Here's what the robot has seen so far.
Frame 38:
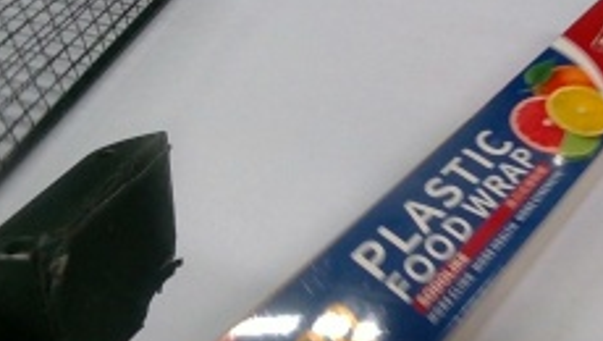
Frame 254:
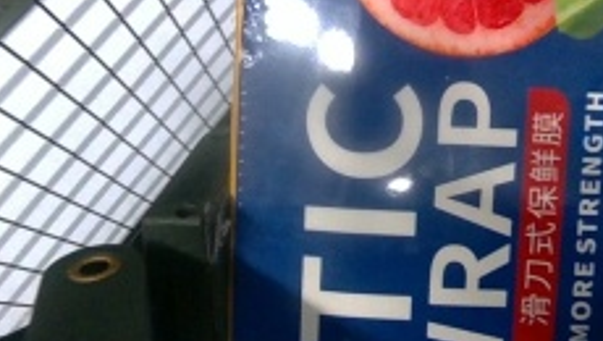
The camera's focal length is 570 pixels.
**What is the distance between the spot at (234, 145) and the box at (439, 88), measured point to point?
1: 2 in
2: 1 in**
2

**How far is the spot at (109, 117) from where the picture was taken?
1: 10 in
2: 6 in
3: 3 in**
1

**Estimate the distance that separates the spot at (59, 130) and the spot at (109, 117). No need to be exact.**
1 in

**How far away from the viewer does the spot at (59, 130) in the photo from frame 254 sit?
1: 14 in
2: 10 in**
2

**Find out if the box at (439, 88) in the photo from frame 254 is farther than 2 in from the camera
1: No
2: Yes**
2

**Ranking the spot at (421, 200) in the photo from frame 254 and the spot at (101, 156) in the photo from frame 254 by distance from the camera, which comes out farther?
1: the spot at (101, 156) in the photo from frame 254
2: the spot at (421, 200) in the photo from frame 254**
1

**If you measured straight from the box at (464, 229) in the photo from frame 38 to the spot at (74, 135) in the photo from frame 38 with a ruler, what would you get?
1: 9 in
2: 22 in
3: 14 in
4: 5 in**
1

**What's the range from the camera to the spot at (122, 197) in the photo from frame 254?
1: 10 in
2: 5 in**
1

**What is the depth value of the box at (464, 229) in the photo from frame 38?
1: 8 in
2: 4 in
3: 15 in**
1

